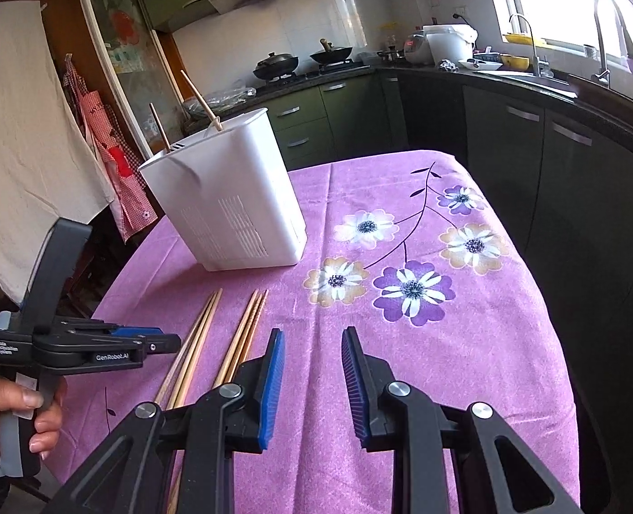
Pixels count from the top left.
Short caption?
Grippers over chopsticks and a white container
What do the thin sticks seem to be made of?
They seem to be made of wood or bamboo.
Which of these two is further from the camera: the spot at pixel (x=110, y=291), the stove at pixel (x=308, y=76)? Answer in a sentence.
The stove at pixel (x=308, y=76) is deeper.
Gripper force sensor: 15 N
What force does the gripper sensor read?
15 N
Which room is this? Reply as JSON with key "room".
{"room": "kitchen"}
